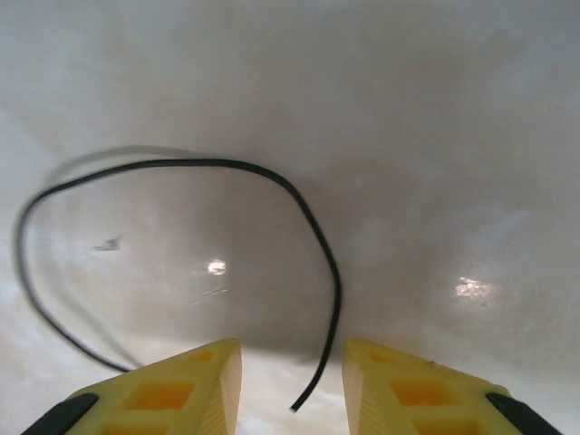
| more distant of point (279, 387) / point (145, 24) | Point (279, 387). |
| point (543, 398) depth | 9.0 cm. |
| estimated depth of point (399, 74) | 7.3 cm. |
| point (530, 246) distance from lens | 7.9 cm. |
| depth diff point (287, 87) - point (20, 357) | -4.3 cm. |
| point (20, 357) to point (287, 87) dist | 12.6 cm. |
